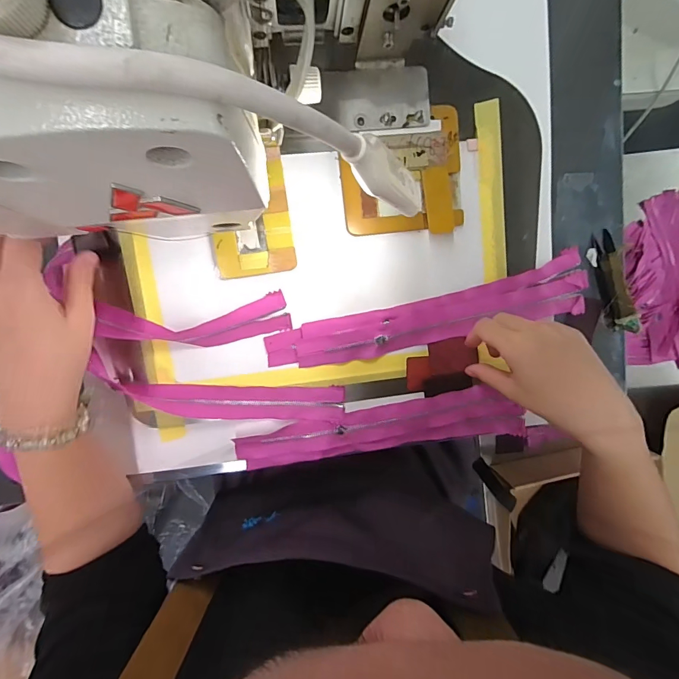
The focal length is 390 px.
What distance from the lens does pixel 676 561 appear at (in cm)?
32.3

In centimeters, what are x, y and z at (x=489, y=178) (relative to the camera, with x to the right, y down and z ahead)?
(14.5, -15.6, 37.5)

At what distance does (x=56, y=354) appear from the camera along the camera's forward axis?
0.880 feet

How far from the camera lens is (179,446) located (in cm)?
37.6

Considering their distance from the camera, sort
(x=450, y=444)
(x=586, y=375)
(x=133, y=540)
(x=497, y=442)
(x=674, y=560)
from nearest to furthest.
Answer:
(x=586, y=375)
(x=674, y=560)
(x=133, y=540)
(x=450, y=444)
(x=497, y=442)

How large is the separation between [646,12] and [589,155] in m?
0.282

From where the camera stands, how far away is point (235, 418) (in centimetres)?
38.3

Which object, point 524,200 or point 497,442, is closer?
point 524,200

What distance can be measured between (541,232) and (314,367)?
26.4 centimetres

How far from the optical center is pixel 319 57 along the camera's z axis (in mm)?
330

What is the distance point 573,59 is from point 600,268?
0.204 metres

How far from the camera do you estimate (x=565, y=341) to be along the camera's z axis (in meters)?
0.298

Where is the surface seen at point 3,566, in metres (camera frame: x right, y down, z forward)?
(-0.412, 0.278, 0.474)

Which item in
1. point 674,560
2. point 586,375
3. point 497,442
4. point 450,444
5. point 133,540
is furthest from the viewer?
point 497,442

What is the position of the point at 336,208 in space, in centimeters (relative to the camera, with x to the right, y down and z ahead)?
(-0.3, -12.3, 36.3)

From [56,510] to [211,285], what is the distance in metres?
0.229

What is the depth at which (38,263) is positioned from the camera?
0.259 m

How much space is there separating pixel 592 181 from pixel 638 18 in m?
0.294

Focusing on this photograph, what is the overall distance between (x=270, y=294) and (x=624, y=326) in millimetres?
361

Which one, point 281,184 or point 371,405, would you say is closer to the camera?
point 281,184

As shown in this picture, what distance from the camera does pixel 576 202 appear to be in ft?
1.275

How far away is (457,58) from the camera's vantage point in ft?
1.173

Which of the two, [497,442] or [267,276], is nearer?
[267,276]
